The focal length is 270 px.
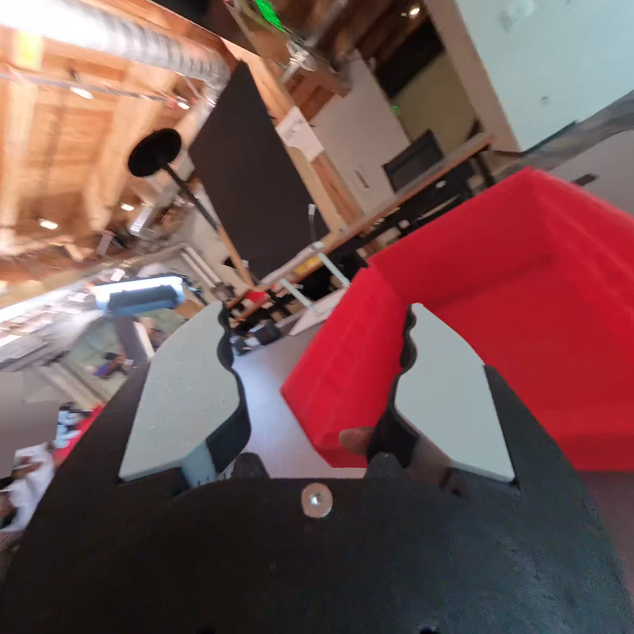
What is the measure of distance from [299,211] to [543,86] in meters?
4.555

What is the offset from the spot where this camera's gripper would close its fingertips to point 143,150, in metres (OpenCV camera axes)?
(-1.046, -0.995, 1.456)

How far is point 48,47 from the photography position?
2.253 metres

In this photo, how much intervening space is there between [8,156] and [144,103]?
1391 millimetres

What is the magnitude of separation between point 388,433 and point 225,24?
9.904 feet

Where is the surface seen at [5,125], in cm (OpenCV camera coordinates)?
(-259.9, -159.2, 221.6)

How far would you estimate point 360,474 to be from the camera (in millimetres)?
228

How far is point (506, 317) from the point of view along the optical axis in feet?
0.896

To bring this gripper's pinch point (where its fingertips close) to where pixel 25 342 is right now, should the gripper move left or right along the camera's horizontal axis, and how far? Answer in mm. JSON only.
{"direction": "left", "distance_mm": 4870}

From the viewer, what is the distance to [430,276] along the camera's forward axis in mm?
383

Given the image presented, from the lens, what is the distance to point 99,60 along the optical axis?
102.04 inches

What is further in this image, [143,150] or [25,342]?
[25,342]

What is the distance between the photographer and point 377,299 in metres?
0.372

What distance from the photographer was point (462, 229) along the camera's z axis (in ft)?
1.105

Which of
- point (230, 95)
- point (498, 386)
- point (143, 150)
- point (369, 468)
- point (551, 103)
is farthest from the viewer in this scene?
point (551, 103)

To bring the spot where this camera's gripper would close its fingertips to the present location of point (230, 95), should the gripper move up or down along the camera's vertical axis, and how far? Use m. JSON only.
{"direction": "up", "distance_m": 0.513}

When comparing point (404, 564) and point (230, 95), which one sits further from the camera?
point (230, 95)

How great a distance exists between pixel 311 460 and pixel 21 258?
615.1 cm

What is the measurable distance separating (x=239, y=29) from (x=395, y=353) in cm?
313.0

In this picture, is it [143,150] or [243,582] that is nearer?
[243,582]

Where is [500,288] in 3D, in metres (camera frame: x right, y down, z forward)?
(0.220, -0.035, 0.319)

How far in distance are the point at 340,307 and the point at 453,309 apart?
154mm

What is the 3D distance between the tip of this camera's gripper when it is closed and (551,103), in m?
4.950

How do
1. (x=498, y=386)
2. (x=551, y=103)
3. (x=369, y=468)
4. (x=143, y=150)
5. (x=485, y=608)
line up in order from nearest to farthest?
(x=485, y=608), (x=369, y=468), (x=498, y=386), (x=143, y=150), (x=551, y=103)

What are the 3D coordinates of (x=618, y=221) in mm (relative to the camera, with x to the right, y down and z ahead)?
(149, -47, 131)

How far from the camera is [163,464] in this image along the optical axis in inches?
2.33

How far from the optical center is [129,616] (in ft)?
0.123
